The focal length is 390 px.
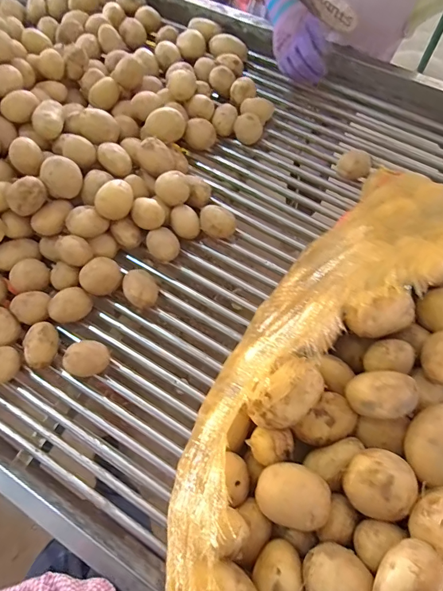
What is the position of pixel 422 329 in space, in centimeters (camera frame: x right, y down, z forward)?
(24.5, 4.2, 46.3)

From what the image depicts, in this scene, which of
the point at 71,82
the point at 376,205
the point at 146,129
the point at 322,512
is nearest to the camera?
the point at 322,512

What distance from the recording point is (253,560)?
39.3cm

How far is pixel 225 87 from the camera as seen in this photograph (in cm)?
82.3

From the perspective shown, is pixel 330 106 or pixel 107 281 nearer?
pixel 107 281

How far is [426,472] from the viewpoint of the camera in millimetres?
385

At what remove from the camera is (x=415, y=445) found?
39.9 cm

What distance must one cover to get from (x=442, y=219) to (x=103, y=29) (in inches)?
32.55

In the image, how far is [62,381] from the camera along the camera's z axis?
24.74 inches

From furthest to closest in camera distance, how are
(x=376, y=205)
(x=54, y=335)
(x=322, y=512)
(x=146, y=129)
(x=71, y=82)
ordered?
1. (x=71, y=82)
2. (x=146, y=129)
3. (x=54, y=335)
4. (x=376, y=205)
5. (x=322, y=512)

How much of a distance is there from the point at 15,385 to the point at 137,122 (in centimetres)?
53.7

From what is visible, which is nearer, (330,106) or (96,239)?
(96,239)

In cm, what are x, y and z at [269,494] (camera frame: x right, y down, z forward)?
(4.9, 20.1, 38.3)

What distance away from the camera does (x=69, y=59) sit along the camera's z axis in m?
0.806

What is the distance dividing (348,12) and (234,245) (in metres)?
0.492

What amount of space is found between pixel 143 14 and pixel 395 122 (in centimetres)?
62.8

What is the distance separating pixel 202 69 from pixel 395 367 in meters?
0.745

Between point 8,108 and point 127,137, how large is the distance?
0.671ft

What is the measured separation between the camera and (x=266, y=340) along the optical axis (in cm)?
46.1

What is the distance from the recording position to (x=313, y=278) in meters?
0.501

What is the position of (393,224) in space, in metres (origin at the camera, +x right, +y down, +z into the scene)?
(0.229, -0.094, 0.511)

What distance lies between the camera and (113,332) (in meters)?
0.673

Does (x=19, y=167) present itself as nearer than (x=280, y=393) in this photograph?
No
